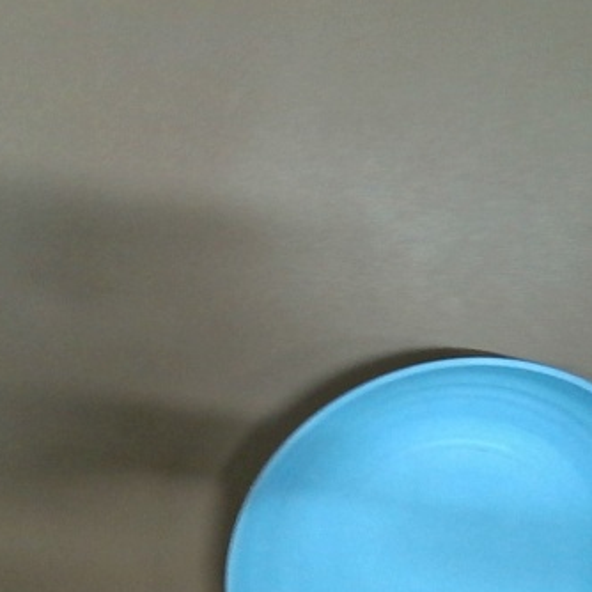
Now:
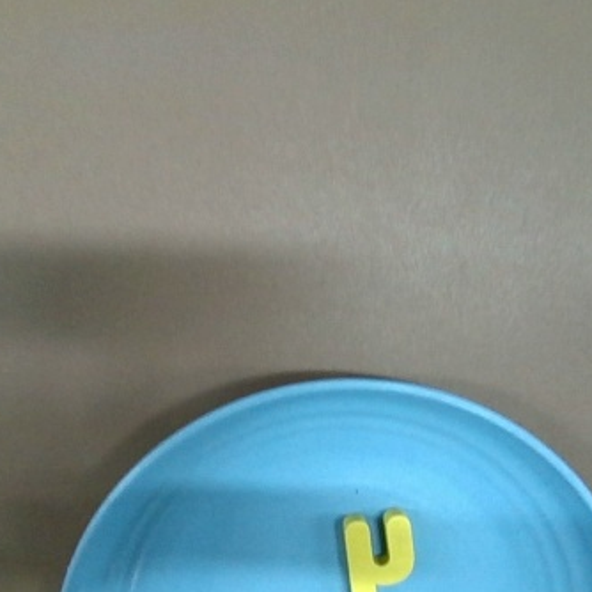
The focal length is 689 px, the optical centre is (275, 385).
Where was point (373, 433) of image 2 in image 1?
[507, 404]
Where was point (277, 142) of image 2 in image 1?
[462, 155]
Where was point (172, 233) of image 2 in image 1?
[364, 220]
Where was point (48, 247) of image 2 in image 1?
[259, 220]
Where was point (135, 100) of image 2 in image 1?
[350, 105]
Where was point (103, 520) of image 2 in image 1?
[287, 451]
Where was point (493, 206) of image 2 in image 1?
out of view
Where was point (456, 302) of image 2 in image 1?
[587, 304]
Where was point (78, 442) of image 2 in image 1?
[259, 385]
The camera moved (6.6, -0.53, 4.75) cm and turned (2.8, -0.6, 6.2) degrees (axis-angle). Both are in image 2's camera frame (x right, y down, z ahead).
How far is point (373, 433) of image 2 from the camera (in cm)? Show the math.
In image 1: (507, 404)
Lens distortion: small
Corrected for the turn = (507, 404) rotated by (-2.8, 0.6, -6.2) degrees = (518, 412)
Parallax in x = 518 - 373 = 145 px
Pixels from centre = 518 - 275 = 243 px
Depth = (focal length × move right - pixels from centre × move ahead) / parallax = (689 × 6.6 - 243 × 4.75) / 145 = (4547.4 - 1154.25) / 145 = 3393.15 / 145 = 23.4 cm
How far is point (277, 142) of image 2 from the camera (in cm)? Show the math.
In image 1: (462, 155)
Lens distortion: small
Corrected for the turn = (462, 155) rotated by (-2.8, 0.6, -6.2) degrees = (443, 172)
Parallax in x = 443 - 277 = 166 px
Pixels from centre = 443 - 275 = 168 px
Depth = (focal length × move right - pixels from centre × move ahead) / parallax = (689 × 6.6 - 168 × 4.75) / 166 = (4547.4 - 798) / 166 = 3749.4 / 166 = 22.6 cm
